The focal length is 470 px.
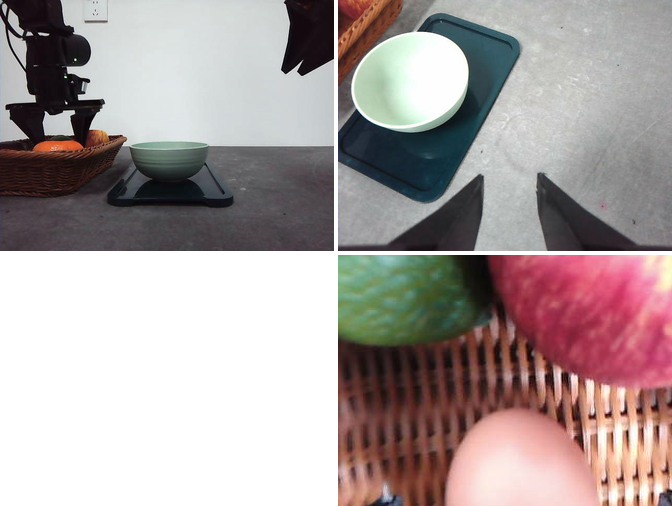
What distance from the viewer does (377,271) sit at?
103mm

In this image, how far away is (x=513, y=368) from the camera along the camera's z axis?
0.496 ft

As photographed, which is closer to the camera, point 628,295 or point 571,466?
point 628,295

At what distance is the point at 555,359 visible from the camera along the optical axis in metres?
0.11

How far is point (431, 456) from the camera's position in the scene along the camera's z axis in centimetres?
15.6

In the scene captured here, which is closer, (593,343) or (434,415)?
(593,343)

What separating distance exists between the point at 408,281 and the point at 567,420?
71 mm

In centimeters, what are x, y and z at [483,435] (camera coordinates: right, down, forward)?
(-0.6, 1.5, 12.5)

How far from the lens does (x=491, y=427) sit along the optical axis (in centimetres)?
12.6

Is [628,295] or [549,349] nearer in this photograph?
[628,295]

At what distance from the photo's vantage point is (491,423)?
5.03 inches

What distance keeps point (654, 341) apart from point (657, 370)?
0.01 m

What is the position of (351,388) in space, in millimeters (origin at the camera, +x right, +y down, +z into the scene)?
(-48, 3, 153)

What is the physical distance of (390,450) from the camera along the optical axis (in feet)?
0.51

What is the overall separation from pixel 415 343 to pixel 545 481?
0.05 m

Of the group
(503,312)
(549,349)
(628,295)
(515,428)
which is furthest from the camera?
(503,312)

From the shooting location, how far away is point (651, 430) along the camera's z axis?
0.498ft

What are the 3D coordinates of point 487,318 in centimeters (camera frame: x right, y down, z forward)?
(-0.5, -1.7, 12.8)

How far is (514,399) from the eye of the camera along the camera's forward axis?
6.01 inches

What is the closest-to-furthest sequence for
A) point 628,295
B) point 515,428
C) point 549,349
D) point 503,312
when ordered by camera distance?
point 628,295
point 549,349
point 515,428
point 503,312

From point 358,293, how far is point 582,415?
0.08 m

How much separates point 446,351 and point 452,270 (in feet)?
0.15

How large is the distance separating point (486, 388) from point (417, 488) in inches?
1.56
